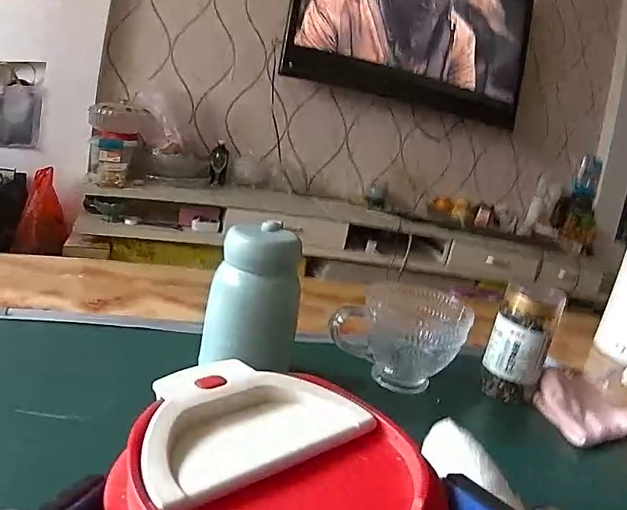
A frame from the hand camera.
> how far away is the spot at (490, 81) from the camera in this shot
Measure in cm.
266.3cm
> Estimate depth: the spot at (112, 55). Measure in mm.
2225mm
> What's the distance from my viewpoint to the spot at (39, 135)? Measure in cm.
217.9cm
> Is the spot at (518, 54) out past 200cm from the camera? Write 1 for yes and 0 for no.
1
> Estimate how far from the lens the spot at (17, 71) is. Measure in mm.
2078mm
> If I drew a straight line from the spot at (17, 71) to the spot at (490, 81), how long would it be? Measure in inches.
87.9in
